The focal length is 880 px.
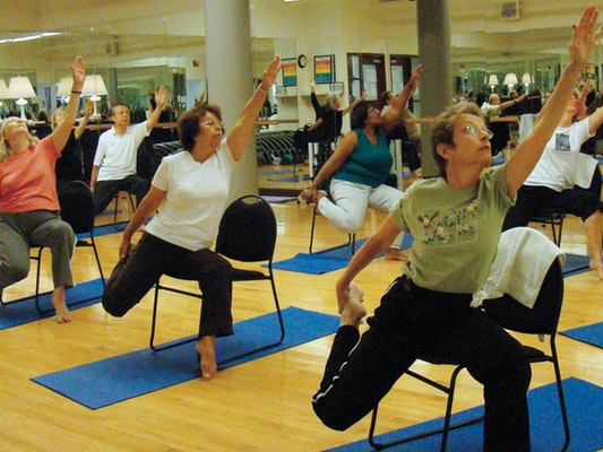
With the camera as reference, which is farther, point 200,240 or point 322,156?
point 322,156

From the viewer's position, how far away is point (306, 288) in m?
5.74

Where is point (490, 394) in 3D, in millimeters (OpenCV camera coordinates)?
(558, 500, 2571)

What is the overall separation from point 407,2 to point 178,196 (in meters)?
8.06

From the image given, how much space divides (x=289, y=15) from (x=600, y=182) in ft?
21.4

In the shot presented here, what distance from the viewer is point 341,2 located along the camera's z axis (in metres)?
11.5

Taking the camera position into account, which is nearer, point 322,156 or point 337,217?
point 337,217

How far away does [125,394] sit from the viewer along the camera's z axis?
12.6 feet

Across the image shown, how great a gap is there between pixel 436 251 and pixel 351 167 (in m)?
3.68

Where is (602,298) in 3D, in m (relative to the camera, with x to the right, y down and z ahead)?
(1.75, 0.42, 5.02)

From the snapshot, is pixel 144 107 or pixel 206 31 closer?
pixel 206 31

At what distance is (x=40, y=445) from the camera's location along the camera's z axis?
3314mm

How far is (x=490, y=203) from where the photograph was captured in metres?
2.62

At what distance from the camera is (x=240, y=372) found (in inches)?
161

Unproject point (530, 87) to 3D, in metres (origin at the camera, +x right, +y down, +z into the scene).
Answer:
(2.48, -1.50, 9.41)

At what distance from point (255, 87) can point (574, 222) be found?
4.19 metres

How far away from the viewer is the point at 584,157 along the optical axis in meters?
5.79

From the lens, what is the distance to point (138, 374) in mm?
4129

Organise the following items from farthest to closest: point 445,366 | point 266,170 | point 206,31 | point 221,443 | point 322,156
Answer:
1. point 266,170
2. point 322,156
3. point 206,31
4. point 445,366
5. point 221,443

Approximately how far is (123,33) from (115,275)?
24.4 feet

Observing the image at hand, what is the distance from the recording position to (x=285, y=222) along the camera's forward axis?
29.0 ft

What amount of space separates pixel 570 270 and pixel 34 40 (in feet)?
28.0

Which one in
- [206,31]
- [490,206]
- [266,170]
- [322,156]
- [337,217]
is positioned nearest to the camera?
[490,206]
